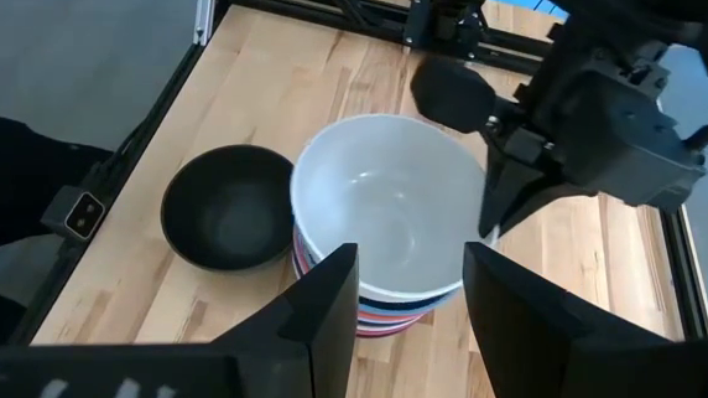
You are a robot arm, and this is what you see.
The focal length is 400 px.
Does a 50 centimeters forward stroke of the gripper leave the fingertips short of the white bowl located at 388,182? True or false?
false
Pretend the robot grabs the black bowl located at 225,206 and brings it to the white bowl located at 388,182. Does the gripper carry it left or right in the frame?
right
Is 14 centimeters forward too short, in the sense that the gripper's fingertips would stop short of the black bowl located at 225,206? True or false?
true
